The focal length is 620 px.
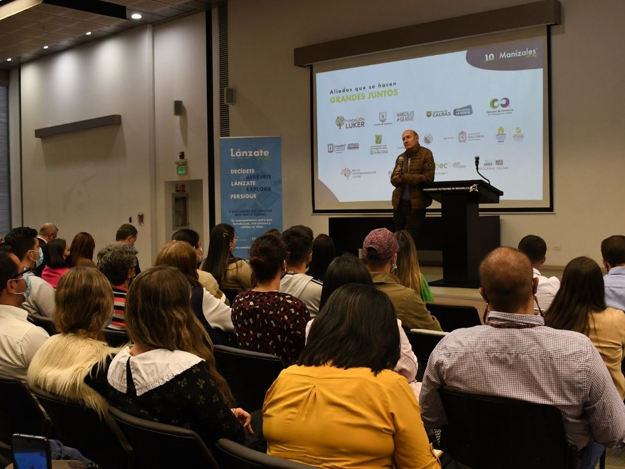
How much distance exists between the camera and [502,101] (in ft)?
24.9

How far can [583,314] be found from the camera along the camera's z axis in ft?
8.78

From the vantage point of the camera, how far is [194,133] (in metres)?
11.0

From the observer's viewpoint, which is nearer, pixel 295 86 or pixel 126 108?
pixel 295 86

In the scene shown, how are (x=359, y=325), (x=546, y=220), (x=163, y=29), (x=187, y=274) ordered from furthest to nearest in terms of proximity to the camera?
(x=163, y=29) > (x=546, y=220) > (x=187, y=274) > (x=359, y=325)

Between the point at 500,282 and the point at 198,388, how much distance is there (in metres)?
0.99

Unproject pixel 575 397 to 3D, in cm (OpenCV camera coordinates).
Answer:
(78, 49, 187)

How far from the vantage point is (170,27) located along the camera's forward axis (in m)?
11.3

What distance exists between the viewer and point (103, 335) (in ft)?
8.44

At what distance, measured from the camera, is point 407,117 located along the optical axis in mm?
8418

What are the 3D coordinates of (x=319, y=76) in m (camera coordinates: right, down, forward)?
(0.11, -2.36, 9.29)

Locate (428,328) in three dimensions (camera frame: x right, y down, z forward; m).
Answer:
(0.57, 0.46, 3.05)

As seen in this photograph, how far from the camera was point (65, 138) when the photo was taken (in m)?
13.4

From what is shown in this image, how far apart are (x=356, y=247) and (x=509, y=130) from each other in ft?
8.52

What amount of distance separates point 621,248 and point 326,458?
2654mm

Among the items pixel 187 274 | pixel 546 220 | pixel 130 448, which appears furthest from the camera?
pixel 546 220

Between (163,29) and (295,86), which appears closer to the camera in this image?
(295,86)

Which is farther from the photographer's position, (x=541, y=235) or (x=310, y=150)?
(x=310, y=150)

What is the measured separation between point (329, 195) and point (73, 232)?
6750mm

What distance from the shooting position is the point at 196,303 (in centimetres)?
310

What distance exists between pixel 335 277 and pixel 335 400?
42.4 inches

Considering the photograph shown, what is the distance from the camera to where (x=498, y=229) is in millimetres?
7683

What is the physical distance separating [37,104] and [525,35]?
36.1 ft
